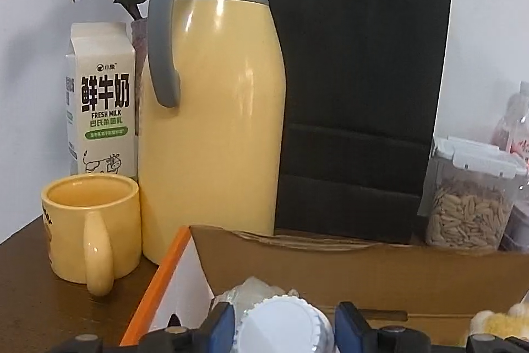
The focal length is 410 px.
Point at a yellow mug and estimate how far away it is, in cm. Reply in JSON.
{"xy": [91, 214], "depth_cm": 30.9}
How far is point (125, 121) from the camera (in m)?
0.44
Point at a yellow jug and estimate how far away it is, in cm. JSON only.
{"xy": [213, 77], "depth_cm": 31.8}
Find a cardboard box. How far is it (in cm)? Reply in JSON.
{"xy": [427, 289], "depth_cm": 33.6}
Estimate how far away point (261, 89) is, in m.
0.34
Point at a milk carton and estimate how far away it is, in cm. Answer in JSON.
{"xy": [101, 105], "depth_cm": 41.5}
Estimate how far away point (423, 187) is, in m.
0.51
